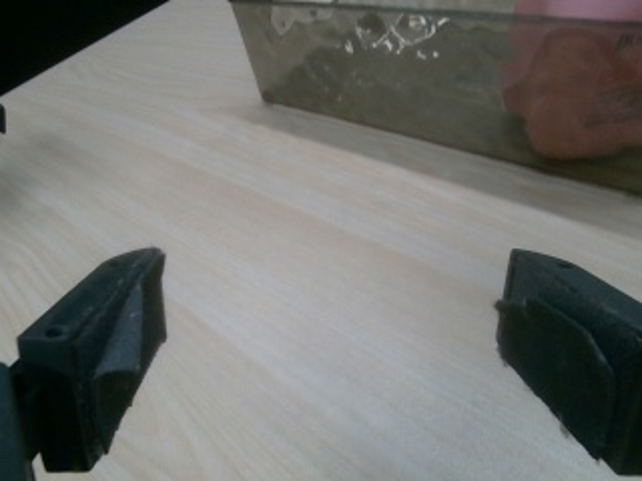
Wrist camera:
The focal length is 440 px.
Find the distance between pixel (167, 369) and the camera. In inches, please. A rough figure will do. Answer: 7 inches
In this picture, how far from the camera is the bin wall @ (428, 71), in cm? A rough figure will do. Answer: 22 centimetres
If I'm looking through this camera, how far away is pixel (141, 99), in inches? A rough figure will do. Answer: 15 inches
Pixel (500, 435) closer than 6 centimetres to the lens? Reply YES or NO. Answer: NO
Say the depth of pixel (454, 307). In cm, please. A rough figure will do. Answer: 19 centimetres
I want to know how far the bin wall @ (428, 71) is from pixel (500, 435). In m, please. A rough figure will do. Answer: 0.17 metres
